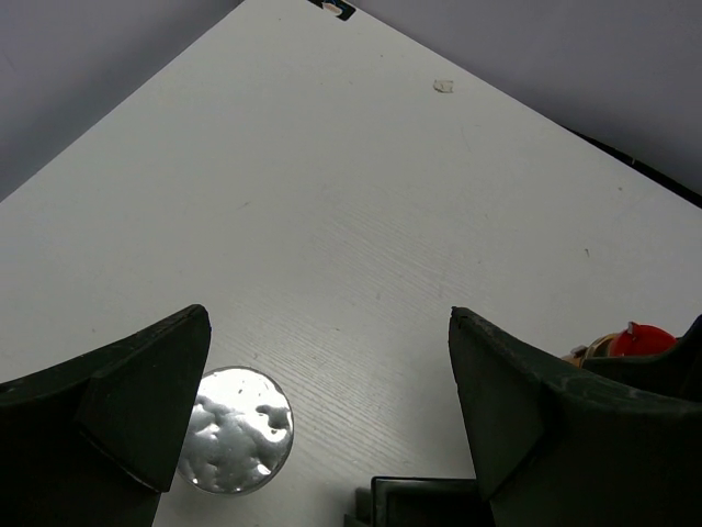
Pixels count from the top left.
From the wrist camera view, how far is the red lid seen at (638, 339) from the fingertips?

23.7 centimeters

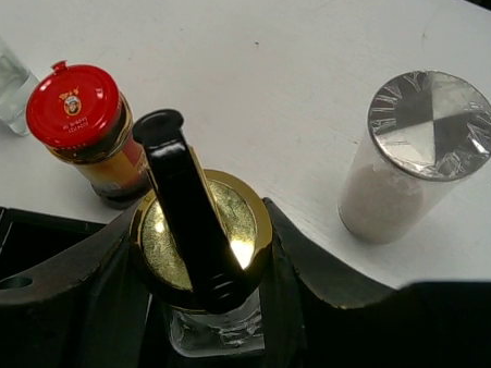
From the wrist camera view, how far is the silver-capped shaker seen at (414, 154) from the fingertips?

13.8 centimeters

